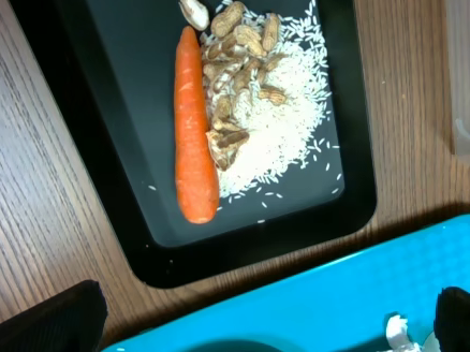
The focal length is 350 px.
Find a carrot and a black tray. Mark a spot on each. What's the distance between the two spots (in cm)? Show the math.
Carrot: at (195, 122), depth ≈ 23.4 cm
Black tray: at (120, 144), depth ≈ 25.2 cm
Difference in the image plane ≈ 6.0 cm
Depth difference = 25.2 − 23.4 = 1.8 cm
Total distance = √(difference in the image plane² + depth difference²) = √(6.0² + 1.8²) = 6.3 cm
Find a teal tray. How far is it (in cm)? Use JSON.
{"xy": [378, 283], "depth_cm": 34.7}
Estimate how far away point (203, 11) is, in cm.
22.6
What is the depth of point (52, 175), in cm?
25.2
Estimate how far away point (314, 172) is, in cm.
29.0
